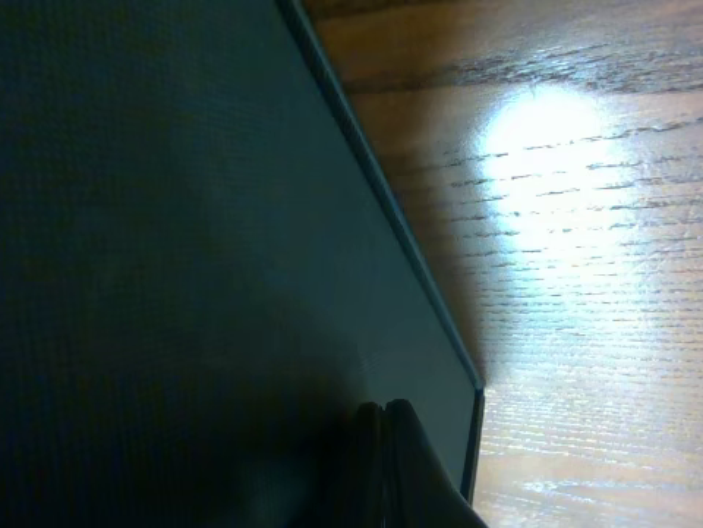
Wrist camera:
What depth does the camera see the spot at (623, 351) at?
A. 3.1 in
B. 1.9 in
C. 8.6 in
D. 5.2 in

D. 5.2 in

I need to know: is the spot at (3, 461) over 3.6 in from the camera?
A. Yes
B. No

B. No

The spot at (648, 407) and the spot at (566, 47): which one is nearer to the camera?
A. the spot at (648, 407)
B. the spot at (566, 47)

B. the spot at (566, 47)

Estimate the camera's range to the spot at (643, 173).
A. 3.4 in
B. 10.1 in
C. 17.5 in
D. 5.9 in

A. 3.4 in

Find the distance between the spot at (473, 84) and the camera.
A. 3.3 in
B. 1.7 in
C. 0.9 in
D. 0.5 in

A. 3.3 in

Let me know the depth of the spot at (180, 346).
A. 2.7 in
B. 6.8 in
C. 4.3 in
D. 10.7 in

A. 2.7 in

